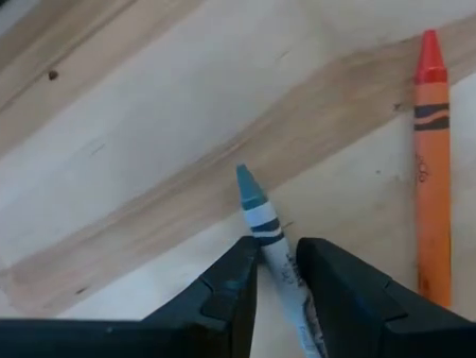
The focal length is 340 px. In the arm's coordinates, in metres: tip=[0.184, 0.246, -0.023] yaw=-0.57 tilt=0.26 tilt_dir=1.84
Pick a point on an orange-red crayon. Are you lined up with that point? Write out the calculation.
Orange-red crayon: at (433, 142)
Where the gripper would land: (289, 254)
Offset right in the picture ≈ 0.034 m
Offset up in the picture ≈ 0.035 m
Picture right, in the arm's axes = (cos(yaw), sin(yaw)) = (cos(-0.57), sin(-0.57)) = (0.842, -0.540)
Picture up, in the arm's axes = (-sin(yaw), cos(yaw)) = (0.540, 0.842)
Move = offset right × picture right + offset up × picture up = 0.034 × (0.842, -0.540) + 0.035 × (0.540, 0.842) = (0.048, 0.011) m
Target = tip + move = (0.184, 0.246) + (0.048, 0.011) = (0.232, 0.257) m
Length of the move = √(0.048² + 0.011²) = 0.049 m
Lined up (within 0.02 m)? 0.049 ≥ 0.02, so no
